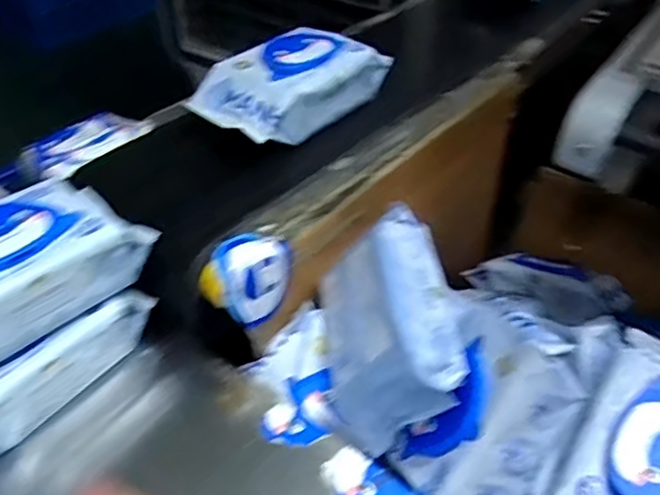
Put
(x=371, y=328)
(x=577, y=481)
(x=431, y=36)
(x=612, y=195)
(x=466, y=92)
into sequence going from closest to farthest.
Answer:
1. (x=577, y=481)
2. (x=371, y=328)
3. (x=466, y=92)
4. (x=612, y=195)
5. (x=431, y=36)

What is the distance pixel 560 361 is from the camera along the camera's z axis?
1.574ft

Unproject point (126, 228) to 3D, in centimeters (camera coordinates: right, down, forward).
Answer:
(-17.0, -1.6, 52.0)

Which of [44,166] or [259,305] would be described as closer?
[259,305]

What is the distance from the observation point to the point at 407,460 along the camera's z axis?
534mm

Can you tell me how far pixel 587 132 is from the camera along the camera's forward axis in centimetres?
58.8

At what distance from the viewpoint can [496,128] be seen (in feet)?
2.864

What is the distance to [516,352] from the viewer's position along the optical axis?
0.490m

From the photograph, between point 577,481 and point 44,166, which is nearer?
point 577,481

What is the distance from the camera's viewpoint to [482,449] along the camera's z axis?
1.580 feet

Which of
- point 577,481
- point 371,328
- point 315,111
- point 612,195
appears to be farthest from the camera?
point 612,195

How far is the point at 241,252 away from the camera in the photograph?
0.539 m

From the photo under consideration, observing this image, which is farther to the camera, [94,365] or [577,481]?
[94,365]

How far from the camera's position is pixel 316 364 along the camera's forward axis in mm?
587

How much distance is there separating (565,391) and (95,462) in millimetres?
444

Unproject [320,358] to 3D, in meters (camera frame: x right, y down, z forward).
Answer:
(-0.009, 0.105, 0.590)

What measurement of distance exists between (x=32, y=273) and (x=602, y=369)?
481 mm

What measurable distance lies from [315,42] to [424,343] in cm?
37.9

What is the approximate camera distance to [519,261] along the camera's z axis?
959 mm

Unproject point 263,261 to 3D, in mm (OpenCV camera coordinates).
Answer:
(-58, 12, 538)

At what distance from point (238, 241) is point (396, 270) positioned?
142mm

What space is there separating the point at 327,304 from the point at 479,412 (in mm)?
184

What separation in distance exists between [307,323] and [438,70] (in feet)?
2.847
